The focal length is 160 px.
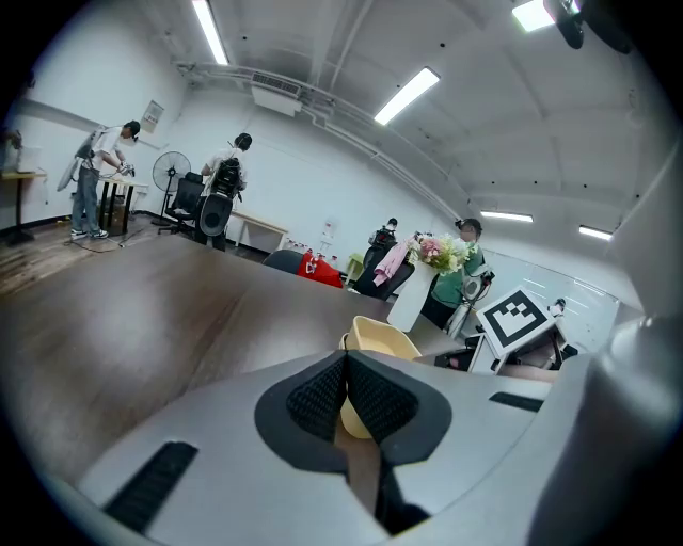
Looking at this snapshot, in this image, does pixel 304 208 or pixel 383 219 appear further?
pixel 383 219

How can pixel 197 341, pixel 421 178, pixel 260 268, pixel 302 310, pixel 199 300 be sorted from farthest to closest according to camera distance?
pixel 421 178 > pixel 260 268 > pixel 302 310 > pixel 199 300 > pixel 197 341

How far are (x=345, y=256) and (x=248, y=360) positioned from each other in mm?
3274

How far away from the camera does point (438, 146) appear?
2659 mm

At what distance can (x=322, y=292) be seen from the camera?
21.94 inches

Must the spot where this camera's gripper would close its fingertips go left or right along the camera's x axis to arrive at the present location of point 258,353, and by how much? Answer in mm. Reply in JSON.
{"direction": "left", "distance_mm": 136}

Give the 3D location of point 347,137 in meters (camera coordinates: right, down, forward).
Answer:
(0.097, -2.454, 2.437)

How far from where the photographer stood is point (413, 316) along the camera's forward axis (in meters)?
0.491

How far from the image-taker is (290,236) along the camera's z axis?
3043 mm

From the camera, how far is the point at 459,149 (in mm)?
2387

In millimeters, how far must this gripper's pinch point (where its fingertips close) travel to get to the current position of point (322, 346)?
214

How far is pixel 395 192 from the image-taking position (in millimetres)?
3416

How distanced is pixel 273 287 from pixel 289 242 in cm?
272.7

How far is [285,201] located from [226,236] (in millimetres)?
1345

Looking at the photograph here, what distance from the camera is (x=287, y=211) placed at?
292.6cm

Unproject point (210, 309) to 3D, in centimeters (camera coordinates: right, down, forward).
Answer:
(-24.2, 7.1, 24.5)

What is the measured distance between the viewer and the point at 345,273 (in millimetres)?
3543

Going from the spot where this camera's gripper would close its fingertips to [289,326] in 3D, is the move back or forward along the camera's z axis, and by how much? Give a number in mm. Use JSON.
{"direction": "forward", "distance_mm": 202}

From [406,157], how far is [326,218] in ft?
7.726

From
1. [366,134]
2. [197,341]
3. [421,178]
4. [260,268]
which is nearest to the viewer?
[197,341]

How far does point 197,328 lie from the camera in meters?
0.194

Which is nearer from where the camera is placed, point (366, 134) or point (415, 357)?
point (415, 357)

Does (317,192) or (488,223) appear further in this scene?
(488,223)

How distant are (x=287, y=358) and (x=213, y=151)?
390.7 centimetres

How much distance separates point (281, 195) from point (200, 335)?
3.196 meters

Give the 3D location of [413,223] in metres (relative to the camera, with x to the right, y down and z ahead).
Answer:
(1.774, -1.194, 3.727)

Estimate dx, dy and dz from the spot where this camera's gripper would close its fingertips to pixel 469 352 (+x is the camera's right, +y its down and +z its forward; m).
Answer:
(0.136, 0.039, 0.034)
